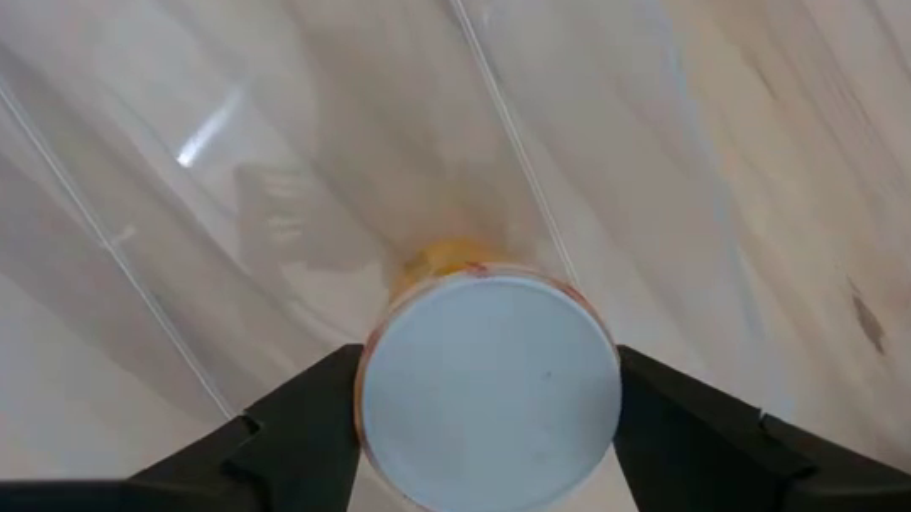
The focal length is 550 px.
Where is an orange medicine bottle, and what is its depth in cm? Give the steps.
Position in the image: (489, 392)
Endpoints: (429, 510), (546, 278)
Size in pixels = sqrt((546 - 429)^2 + (510 - 278)^2) = 260 px
Physical size: about 4.5 cm
Distance from the camera = focal length * physical size / size in pixels = 550 * 4.5 / 260 = 9.5 cm
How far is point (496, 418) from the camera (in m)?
0.090
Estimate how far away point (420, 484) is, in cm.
9.2
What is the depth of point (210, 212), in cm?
15.8
